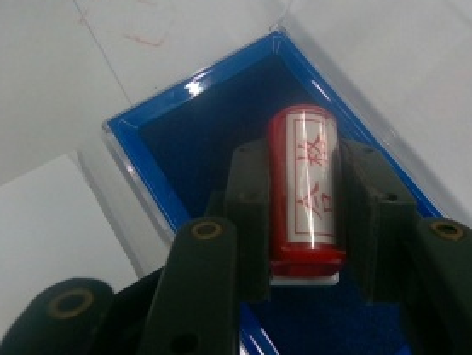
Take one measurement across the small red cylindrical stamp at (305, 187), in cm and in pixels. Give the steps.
Physical span ≈ 4.6 cm
Endpoints: (304, 104), (308, 277)
Apparent span = √((308 - 304)² + (277 - 104)²) = 173 px
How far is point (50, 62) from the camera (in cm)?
16.9
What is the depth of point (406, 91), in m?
0.175
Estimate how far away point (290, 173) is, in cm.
9.2
